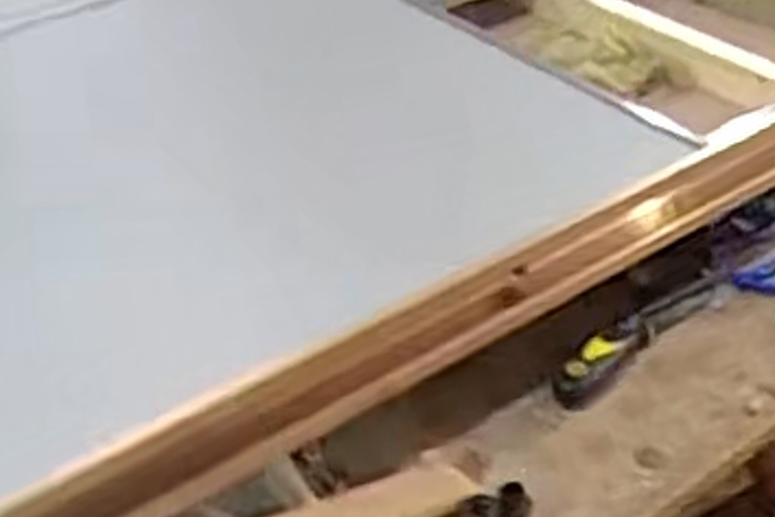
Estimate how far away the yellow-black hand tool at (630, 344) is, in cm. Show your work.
Edges: (557, 403), (709, 279)
True span parallel to the image plane ~ 15.3 cm
Span in pixels = sqrt((709 - 557)**2 + (403 - 279)**2) = 196 px
Focal length ~ 1280 px
Distance from the camera = focal length * true span / span in pixels = 1280 * 15.3 / 196 = 99.9 cm
